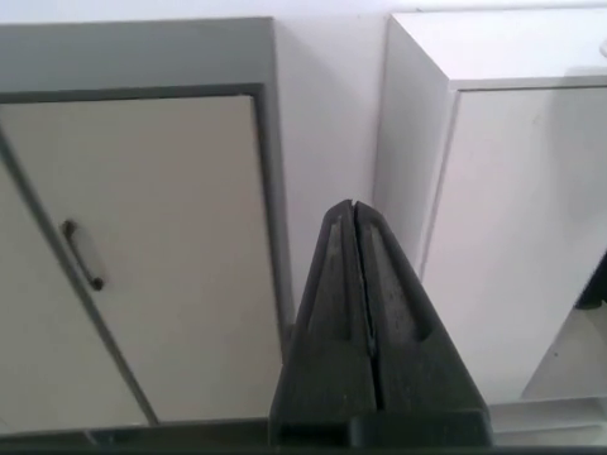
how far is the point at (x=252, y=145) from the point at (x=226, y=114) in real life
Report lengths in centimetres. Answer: 4.0
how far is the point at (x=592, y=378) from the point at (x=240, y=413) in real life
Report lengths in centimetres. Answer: 70.9
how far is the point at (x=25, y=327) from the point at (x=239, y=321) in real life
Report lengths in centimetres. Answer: 29.7
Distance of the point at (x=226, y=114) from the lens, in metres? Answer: 0.402
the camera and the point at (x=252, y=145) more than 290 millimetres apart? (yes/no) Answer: yes
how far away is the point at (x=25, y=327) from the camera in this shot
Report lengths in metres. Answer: 0.588
